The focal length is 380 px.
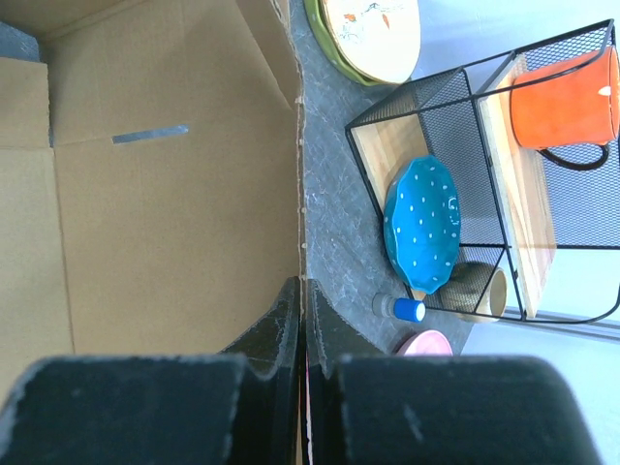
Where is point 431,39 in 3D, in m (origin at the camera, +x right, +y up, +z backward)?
(0.183, 0.288, -0.556)

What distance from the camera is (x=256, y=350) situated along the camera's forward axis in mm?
80

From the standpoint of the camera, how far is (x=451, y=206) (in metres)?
0.600

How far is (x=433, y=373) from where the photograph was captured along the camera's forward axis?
0.108ft

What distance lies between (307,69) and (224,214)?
0.303m

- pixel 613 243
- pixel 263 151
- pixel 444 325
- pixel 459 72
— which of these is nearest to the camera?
pixel 263 151

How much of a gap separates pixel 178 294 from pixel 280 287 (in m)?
0.063

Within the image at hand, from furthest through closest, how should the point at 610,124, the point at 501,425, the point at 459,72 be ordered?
the point at 459,72 → the point at 610,124 → the point at 501,425

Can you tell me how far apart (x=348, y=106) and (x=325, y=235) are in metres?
0.166

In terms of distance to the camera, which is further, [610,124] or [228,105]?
[610,124]

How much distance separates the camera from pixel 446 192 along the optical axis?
1.940 ft

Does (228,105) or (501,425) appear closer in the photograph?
(501,425)

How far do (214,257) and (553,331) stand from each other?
2.489 ft

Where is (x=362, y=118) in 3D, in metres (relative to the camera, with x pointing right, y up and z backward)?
(0.067, 0.141, -0.464)

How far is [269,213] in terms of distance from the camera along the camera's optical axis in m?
0.162

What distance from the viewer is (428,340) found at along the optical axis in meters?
0.577

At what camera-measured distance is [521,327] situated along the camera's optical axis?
74.8 cm

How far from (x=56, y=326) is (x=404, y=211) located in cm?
41.2

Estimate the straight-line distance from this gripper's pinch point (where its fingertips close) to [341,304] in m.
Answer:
0.325

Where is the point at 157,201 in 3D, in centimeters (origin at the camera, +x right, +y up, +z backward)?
(-7.7, 1.6, -19.3)

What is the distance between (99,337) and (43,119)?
13.7 cm

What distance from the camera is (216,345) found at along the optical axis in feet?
0.607

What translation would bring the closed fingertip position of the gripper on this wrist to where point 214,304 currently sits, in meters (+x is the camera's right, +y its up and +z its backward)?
(-0.043, -0.014, -0.033)

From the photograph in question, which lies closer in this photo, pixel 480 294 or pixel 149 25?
pixel 149 25

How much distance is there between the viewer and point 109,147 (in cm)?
20.6

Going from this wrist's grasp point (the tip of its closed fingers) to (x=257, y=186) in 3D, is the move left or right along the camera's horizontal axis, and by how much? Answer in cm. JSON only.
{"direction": "left", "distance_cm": 2.0}

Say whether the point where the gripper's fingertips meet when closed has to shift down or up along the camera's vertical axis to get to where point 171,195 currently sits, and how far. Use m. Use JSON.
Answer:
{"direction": "up", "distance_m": 0.040}
